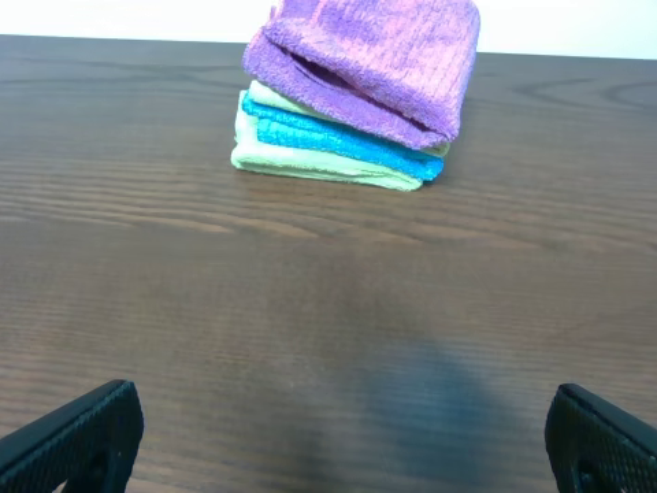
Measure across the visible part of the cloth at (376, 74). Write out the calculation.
Real size: about 15.0 cm
Edge pixels: (252, 74), (470, 74)
Size in the image = 470 - 252 = 218 px
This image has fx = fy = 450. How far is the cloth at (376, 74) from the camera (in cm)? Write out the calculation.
Distance from the camera = focal length * real size / size in the image = 450 * 15.0 / 218 = 31.0 cm
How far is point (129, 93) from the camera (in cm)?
47.4
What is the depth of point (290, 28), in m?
0.291
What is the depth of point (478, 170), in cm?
38.2
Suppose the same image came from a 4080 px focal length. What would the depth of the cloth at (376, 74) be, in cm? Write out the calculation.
Distance from the camera = focal length * real size / size in the image = 4080 * 15.0 / 218 = 280.7 cm
